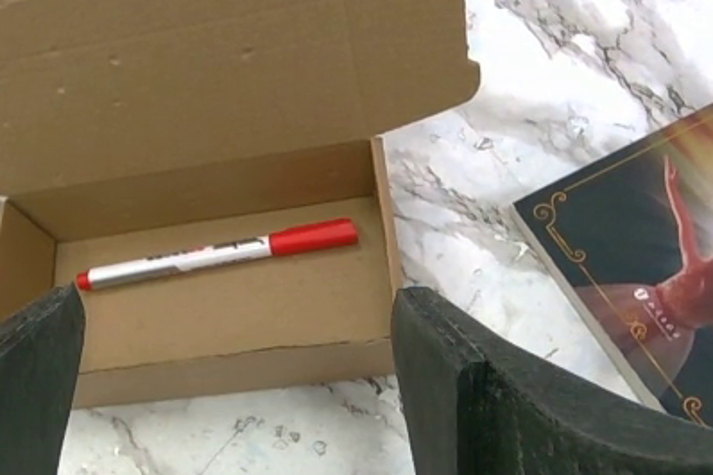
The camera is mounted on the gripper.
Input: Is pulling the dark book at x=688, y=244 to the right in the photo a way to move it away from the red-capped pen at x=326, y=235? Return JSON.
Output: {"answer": "yes"}
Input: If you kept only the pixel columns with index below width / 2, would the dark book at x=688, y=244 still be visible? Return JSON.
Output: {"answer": "no"}
